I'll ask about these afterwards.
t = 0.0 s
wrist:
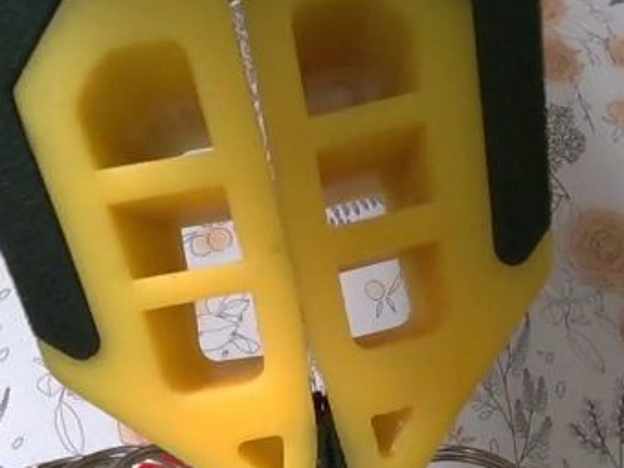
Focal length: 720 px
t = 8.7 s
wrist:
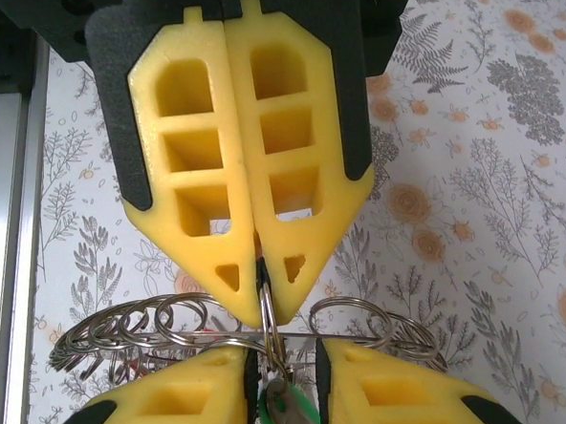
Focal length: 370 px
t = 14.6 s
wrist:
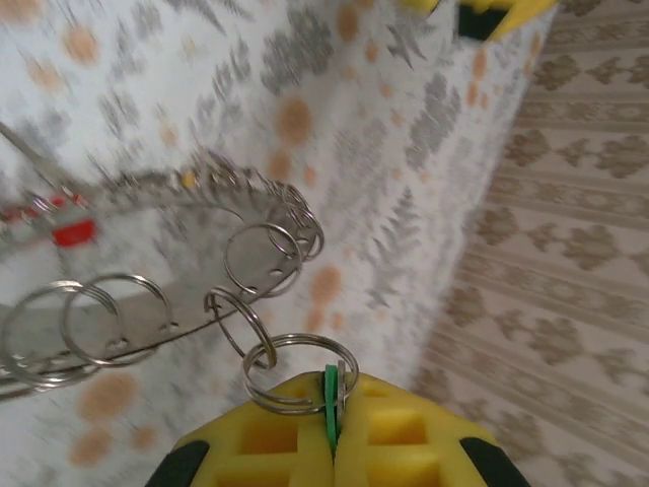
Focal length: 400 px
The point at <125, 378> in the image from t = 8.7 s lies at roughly 10 inches from the camera.
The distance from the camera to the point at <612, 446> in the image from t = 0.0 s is 10 inches.
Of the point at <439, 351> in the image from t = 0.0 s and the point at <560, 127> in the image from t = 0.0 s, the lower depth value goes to the point at <439, 351> in the image from t = 0.0 s.
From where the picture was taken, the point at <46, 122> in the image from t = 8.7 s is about 13 inches away.
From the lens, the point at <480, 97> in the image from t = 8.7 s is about 16 inches away.
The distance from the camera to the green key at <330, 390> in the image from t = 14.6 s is 3 inches.
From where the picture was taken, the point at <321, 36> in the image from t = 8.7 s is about 3 inches away.
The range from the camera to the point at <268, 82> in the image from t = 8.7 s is 3 inches.
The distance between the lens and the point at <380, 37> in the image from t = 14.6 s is 15 inches.
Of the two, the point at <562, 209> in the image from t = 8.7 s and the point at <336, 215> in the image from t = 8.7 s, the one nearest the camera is the point at <336, 215> in the image from t = 8.7 s.
